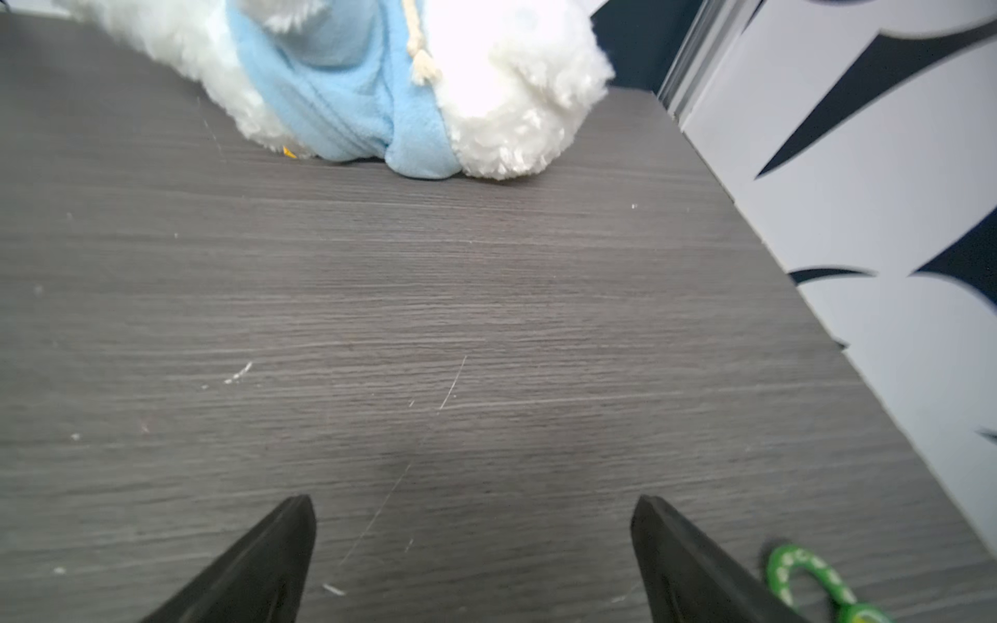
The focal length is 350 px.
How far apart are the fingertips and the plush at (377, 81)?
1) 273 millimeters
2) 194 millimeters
2)
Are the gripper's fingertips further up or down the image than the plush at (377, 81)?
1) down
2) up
1)
